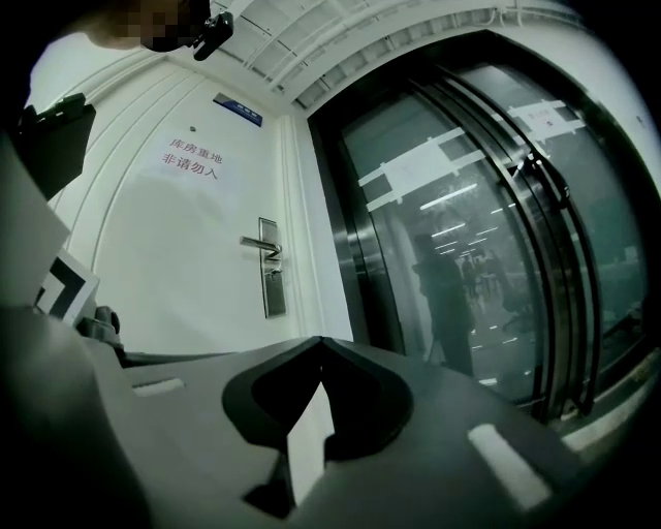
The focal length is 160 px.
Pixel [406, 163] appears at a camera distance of seventy-one centimetres.
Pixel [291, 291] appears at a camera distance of forty-eight centimetres.
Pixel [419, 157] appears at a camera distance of sixty-six centimetres.
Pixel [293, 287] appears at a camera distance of forty-nine centimetres.
